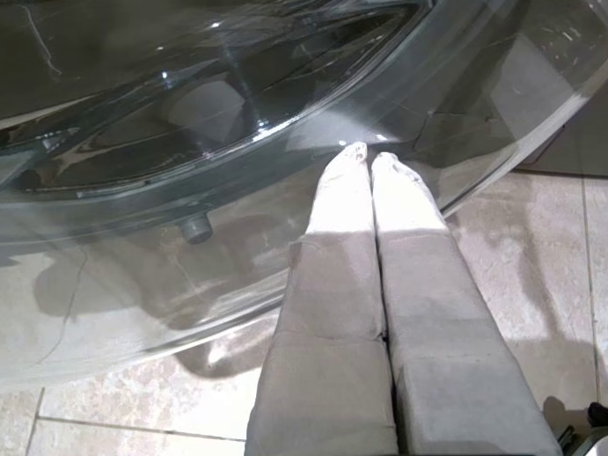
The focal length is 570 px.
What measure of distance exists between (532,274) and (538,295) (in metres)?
0.028

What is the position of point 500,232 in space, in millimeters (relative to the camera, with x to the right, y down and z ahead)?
(258, 6, 755)

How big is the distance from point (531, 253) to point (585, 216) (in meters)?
0.095

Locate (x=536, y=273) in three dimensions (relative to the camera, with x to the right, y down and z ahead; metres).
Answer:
(0.298, 0.058, 0.736)

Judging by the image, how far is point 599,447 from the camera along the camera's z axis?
0.437m

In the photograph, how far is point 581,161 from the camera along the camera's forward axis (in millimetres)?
729

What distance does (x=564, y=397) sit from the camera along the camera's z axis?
684 mm

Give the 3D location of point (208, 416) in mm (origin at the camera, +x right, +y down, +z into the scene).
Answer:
(-111, 220, 683)

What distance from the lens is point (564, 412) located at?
67.7 cm

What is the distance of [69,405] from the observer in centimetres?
68.9

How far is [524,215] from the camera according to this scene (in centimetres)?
76.4

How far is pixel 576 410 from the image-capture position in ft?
2.228

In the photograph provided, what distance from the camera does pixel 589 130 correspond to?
658mm

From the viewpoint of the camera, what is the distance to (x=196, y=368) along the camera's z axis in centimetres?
70.2
